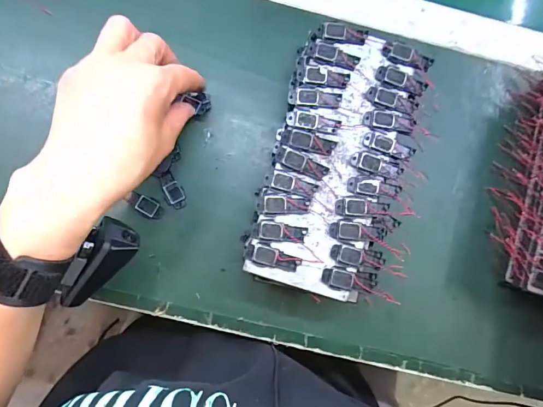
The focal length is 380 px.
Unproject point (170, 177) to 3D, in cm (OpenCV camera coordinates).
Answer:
(-8.8, -2.3, 33.6)

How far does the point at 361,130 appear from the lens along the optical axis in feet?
0.961

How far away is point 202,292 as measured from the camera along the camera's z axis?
332 millimetres

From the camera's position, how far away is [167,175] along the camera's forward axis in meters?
0.336

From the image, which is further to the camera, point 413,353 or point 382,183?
point 413,353

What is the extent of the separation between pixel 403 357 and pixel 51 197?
11.95 inches

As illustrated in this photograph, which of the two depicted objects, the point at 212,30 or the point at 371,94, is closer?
the point at 371,94

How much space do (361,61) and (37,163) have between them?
0.777ft

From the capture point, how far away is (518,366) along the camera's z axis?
1.134 feet

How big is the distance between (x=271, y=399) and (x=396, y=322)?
16.3 cm

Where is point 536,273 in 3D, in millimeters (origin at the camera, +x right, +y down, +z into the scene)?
(212, 56, 307)

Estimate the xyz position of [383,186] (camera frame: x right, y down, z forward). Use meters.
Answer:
(0.084, -0.013, 0.289)

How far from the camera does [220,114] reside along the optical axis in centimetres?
34.8

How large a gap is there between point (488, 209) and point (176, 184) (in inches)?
11.02

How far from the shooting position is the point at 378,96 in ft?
0.957

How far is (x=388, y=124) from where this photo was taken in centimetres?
29.0

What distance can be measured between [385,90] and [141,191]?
21.8cm

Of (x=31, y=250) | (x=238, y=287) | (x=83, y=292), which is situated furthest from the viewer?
(x=238, y=287)

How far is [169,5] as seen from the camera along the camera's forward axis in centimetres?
35.3

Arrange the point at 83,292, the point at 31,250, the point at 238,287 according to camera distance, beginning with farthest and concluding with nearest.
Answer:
the point at 238,287
the point at 83,292
the point at 31,250

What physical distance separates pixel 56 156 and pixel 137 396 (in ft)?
0.481

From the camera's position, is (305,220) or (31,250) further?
(305,220)

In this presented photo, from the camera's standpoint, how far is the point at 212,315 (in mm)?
331
